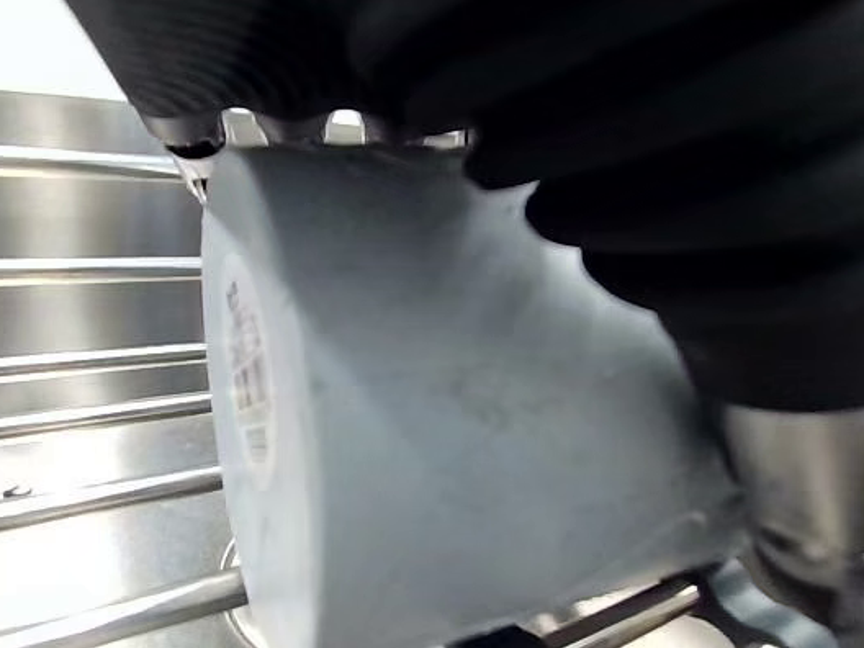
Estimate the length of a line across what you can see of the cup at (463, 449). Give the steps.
Real size ~ 7.3 cm
Edge pixels: (373, 147), (514, 620)
Apparent size = sqrt((514 - 373)**2 + (620 - 147)**2) = 494 px
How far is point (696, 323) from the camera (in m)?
0.06
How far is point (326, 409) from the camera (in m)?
0.07
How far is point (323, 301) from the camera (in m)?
0.07
